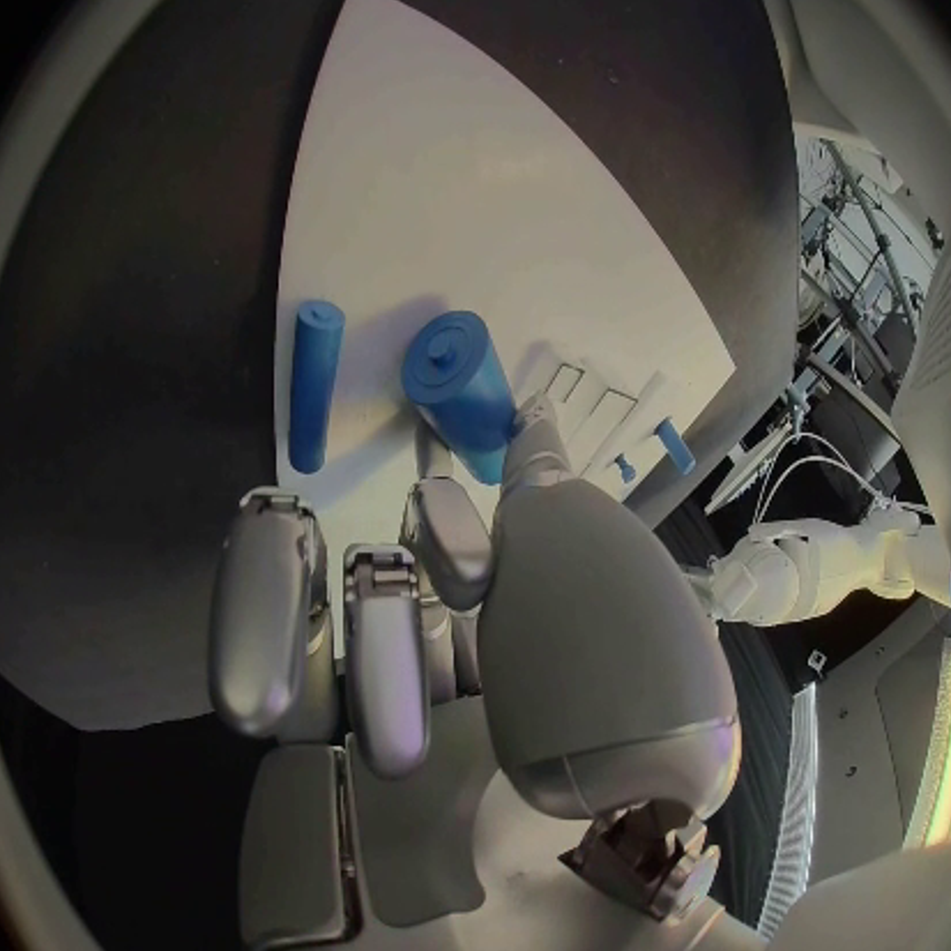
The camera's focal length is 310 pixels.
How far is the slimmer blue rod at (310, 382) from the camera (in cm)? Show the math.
Actual size ≈ 4.8 cm
Opposite edges: (298, 470), (322, 303)
Size in the image = √((322 − 298)² + (470 − 303)²) = 169 px
Distance from the camera = focal length × actual size ÷ size in the image = 310 × 4.8 ÷ 169 = 8.8 cm
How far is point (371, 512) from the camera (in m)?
0.161
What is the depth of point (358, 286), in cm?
8.0
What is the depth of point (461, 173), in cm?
7.1
